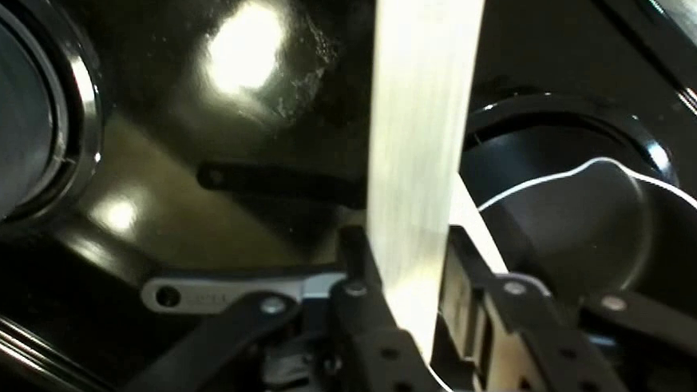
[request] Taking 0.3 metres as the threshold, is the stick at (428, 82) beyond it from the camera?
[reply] no
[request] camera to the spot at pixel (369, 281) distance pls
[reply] It's roughly 13.6 centimetres from the lens.
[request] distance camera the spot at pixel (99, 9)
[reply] Around 40.5 centimetres.
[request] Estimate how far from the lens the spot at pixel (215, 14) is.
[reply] I'd say 41.1 centimetres.
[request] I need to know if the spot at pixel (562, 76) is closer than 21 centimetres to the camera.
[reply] no
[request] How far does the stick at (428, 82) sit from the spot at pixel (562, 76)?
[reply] Approximately 34.1 centimetres.
